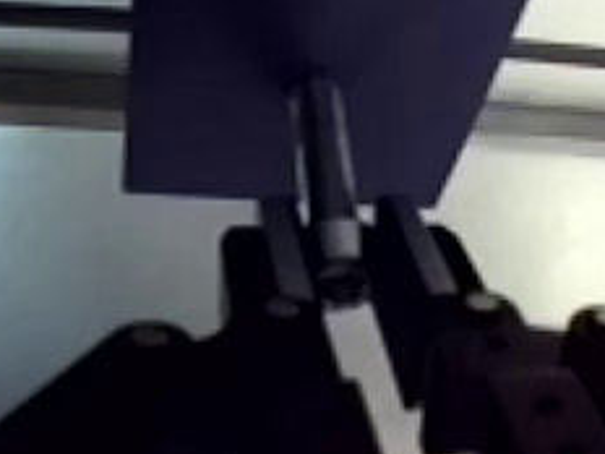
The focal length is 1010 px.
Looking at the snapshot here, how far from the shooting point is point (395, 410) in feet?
1.579

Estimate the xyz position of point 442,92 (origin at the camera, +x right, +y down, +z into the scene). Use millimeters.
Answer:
(29, -27, 203)

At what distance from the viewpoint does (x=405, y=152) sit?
219 mm

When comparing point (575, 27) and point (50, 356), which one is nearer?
point (575, 27)

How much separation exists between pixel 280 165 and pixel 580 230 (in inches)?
7.02

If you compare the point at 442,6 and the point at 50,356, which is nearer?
the point at 442,6

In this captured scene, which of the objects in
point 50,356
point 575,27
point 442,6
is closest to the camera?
point 442,6

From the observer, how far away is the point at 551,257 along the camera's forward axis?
0.373 m

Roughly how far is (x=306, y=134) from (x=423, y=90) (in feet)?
0.098

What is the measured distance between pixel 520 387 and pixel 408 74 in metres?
0.097

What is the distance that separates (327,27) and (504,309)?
0.071 m

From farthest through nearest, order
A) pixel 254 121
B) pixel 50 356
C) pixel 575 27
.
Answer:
pixel 50 356 > pixel 575 27 > pixel 254 121

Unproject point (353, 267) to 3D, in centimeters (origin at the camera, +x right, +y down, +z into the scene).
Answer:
(0.9, 0.7, 17.1)

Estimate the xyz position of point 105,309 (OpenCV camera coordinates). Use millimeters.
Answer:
(-76, 32, 384)

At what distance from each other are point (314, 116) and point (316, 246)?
31 millimetres

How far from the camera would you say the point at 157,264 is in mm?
360

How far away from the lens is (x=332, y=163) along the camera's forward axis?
0.184 metres

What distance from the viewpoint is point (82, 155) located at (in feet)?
1.004

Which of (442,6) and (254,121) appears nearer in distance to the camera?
(442,6)

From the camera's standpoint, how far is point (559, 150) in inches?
12.63

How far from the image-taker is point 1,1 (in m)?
0.264

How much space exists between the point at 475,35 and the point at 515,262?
0.196 m

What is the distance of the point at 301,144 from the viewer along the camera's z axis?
19.1 cm
